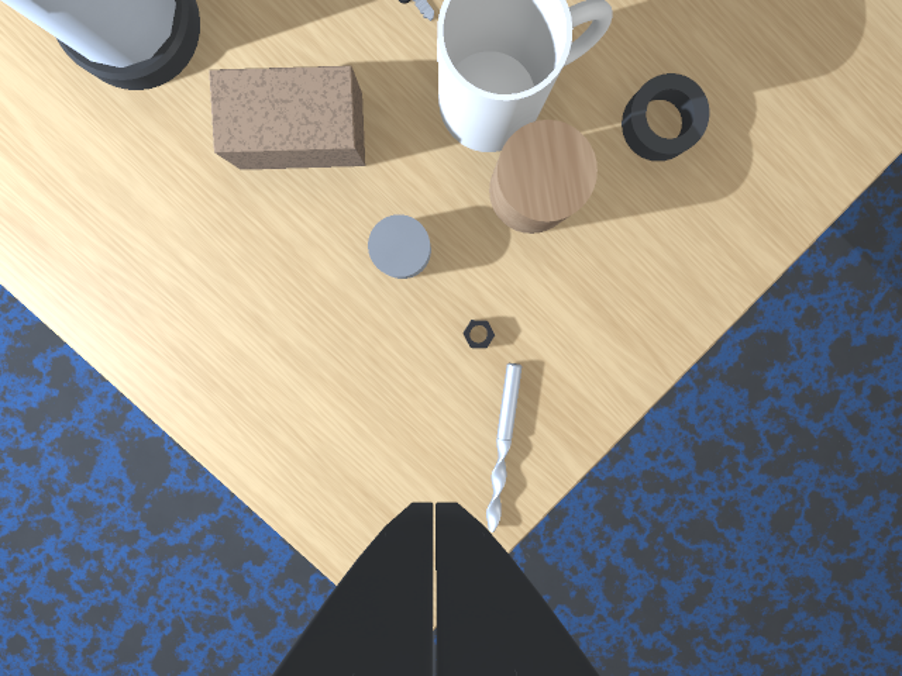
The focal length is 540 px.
<question>To point the jaws dead-on at the mug, how much should they move horizontally and vertically in the gripper's own frame? A rough figure will do.</question>
<answer>Right by 2 inches; up by 9 inches</answer>
<question>how much the gripper must go left-right, up-down and front-back for touching the nut? A rough figure will do.</question>
<answer>Right by 1 inch; up by 1 inch; forward by 9 inches</answer>
<question>The cylinder seen at x=543, y=176 is on the left or the right of the end effector?</question>
<answer>Right</answer>
<question>Figure out the distance from the fingertips to the drill bit. A rough figure will do.</question>
<answer>About 9 inches</answer>
<question>Give the two-axis move, ignoring depth, that centers the gripper on the box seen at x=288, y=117. A rough figure will do.</question>
<answer>Left by 3 inches; up by 7 inches</answer>
<question>Distance from the jaw tips to the mug along the approach axis? A rough figure will do.</question>
<answer>About 9 inches</answer>
